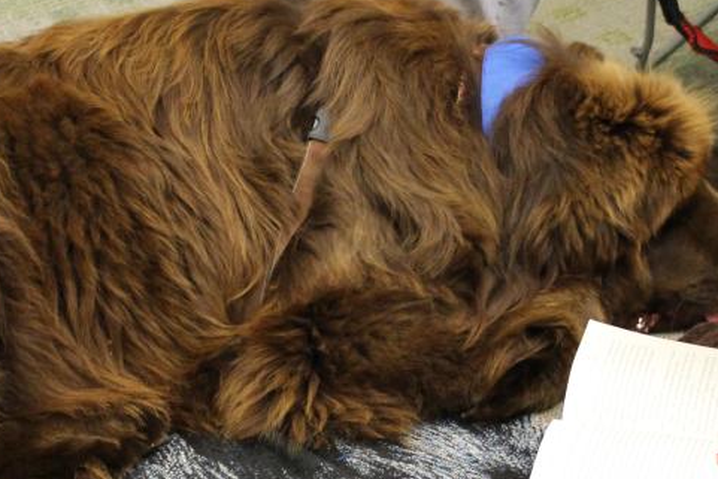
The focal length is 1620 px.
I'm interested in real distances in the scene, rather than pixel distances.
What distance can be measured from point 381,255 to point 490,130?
0.68ft

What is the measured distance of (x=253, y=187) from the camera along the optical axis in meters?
1.97

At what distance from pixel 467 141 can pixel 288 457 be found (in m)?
0.45

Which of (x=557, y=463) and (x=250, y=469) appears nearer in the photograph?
(x=557, y=463)

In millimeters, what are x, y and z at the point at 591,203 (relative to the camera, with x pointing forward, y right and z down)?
(2010, 288, -44)

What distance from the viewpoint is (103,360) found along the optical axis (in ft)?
6.27

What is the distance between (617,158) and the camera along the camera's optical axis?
201 centimetres

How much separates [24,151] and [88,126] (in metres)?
0.09

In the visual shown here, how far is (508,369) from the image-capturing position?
6.62ft

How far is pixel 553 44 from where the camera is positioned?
2053 millimetres

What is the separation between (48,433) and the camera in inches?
73.3

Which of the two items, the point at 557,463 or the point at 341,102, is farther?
the point at 341,102

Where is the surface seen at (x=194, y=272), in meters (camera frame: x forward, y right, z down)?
(1.95, -0.20, 0.04)

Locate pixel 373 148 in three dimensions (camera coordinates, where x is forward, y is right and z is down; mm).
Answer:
(1972, 18, -110)

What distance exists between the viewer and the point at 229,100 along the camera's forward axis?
6.53ft

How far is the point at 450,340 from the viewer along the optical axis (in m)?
2.00

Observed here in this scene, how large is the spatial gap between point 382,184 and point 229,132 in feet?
0.65

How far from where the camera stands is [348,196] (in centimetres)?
198

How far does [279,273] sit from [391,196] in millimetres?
167

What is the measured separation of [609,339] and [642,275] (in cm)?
32

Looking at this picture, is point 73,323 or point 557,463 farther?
point 73,323
